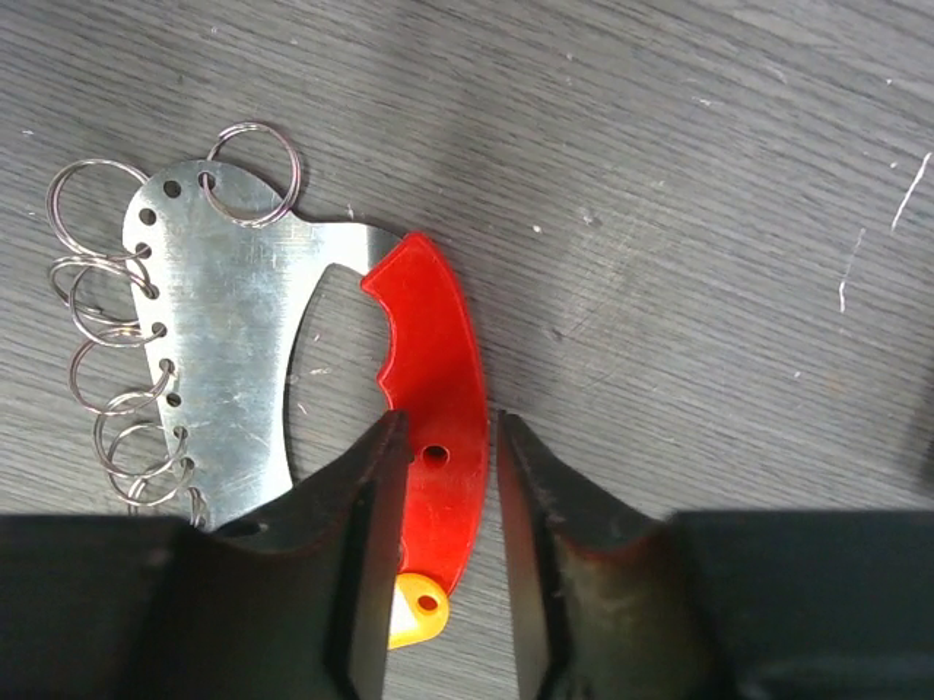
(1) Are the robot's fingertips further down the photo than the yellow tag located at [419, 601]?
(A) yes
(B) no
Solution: B
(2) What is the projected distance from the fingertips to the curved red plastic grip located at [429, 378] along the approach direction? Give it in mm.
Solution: 7 millimeters.
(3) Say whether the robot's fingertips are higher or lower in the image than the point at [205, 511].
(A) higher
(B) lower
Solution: A
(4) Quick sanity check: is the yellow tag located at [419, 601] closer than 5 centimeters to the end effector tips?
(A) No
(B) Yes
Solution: A
